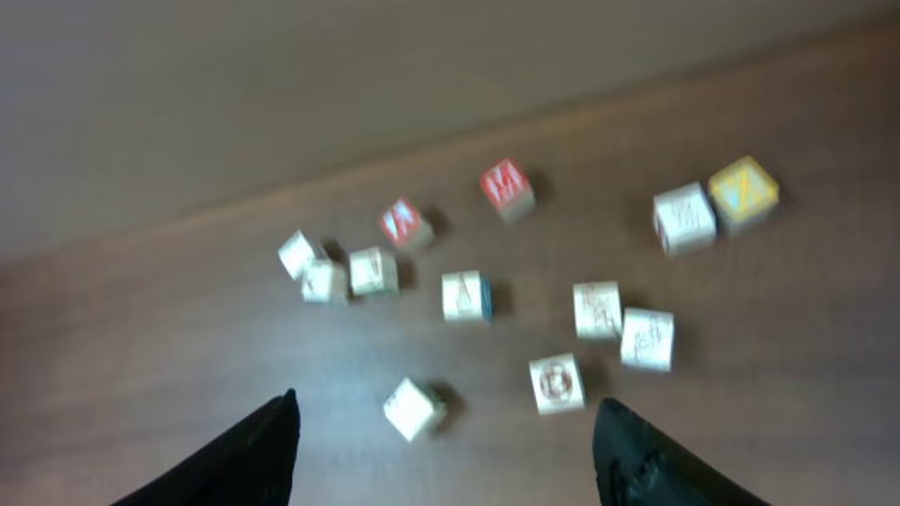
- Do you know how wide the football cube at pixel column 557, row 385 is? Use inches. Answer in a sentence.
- Width-wise, the football cube at pixel column 557, row 385 comes in at 1.2 in.
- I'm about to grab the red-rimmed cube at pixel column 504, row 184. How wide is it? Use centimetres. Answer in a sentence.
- The red-rimmed cube at pixel column 504, row 184 has a width of 3.4 cm.
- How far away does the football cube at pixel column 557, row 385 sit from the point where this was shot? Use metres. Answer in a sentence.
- The distance between the lens and the football cube at pixel column 557, row 385 is 0.303 m.
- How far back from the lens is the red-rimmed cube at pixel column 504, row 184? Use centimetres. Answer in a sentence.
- Seen from the camera, the red-rimmed cube at pixel column 504, row 184 lies at a depth of 36.0 cm.
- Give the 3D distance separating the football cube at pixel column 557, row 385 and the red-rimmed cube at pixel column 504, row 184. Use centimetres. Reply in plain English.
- Straight-line distance, the football cube at pixel column 557, row 385 to the red-rimmed cube at pixel column 504, row 184: 15.6 cm.
